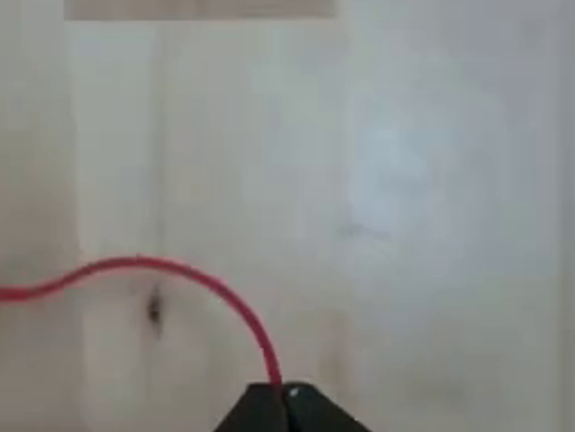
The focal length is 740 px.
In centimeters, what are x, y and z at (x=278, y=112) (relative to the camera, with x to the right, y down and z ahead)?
(-0.2, -1.8, 13.1)

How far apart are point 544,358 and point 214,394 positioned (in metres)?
0.061

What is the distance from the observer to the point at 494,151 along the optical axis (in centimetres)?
13.9

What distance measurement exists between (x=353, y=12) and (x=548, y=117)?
40mm

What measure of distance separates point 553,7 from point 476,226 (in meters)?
0.042

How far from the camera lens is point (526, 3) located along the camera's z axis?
0.462 feet

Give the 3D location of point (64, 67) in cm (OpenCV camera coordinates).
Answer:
(-3.8, -2.5, 12.5)

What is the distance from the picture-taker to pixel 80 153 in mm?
125

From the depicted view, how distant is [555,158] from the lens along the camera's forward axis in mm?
141

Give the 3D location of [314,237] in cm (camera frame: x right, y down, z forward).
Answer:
(0.4, 0.4, 13.2)

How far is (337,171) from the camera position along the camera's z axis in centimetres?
13.3

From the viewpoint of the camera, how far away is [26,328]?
0.399ft

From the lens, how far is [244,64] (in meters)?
0.131

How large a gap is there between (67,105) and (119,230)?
0.075 ft

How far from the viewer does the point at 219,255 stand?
5.06 inches

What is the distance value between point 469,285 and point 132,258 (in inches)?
2.39

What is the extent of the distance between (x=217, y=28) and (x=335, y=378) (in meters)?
0.065

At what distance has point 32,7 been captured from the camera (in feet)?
0.407
